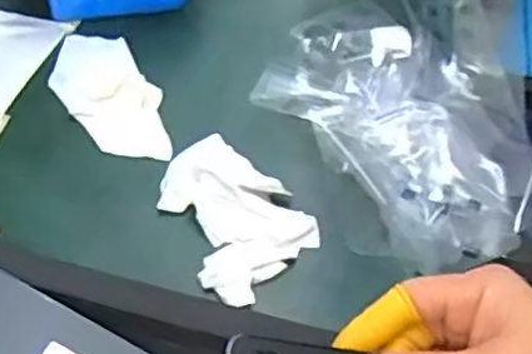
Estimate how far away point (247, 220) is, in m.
0.441
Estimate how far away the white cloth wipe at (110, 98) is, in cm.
51.9
